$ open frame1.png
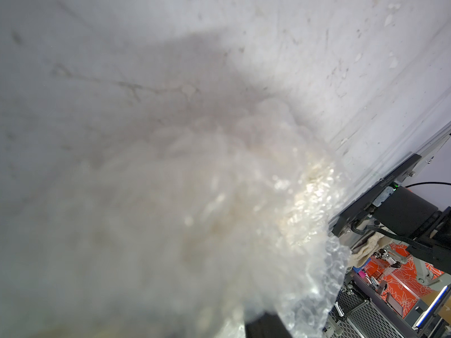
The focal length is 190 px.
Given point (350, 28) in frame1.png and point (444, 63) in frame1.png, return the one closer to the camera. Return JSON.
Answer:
{"answer": "point (350, 28) in frame1.png"}
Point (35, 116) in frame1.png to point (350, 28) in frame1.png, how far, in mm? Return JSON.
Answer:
{"answer_mm": 99}
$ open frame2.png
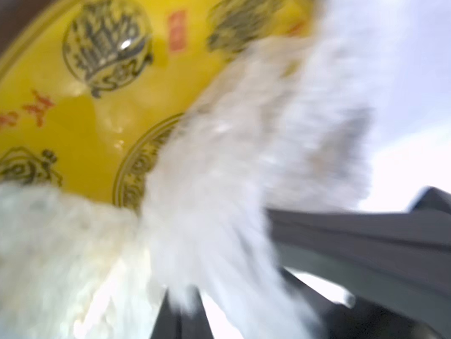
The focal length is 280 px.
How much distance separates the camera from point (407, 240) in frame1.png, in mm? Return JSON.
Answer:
{"answer_mm": 287}
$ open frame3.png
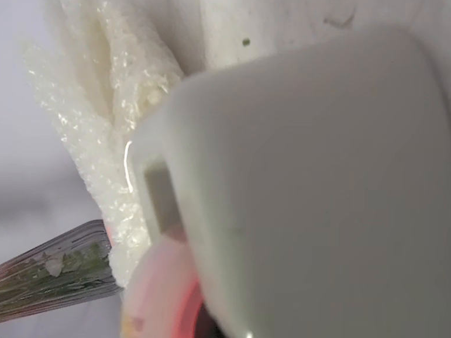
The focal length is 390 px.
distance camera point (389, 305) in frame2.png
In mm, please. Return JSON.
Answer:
{"answer_mm": 90}
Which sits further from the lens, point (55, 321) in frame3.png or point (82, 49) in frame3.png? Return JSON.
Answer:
{"answer": "point (55, 321) in frame3.png"}
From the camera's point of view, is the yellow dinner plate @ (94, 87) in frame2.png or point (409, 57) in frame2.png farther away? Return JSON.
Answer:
{"answer": "point (409, 57) in frame2.png"}
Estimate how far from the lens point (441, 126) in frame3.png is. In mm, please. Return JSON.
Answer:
{"answer_mm": 76}
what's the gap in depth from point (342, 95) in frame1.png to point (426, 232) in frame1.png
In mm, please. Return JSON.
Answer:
{"answer_mm": 197}
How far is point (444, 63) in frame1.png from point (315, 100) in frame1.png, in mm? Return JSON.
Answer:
{"answer_mm": 135}
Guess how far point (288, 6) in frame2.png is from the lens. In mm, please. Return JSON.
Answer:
{"answer_mm": 93}
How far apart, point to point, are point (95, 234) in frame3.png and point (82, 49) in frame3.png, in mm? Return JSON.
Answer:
{"answer_mm": 398}
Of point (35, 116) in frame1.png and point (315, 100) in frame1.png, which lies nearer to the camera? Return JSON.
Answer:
{"answer": "point (35, 116) in frame1.png"}
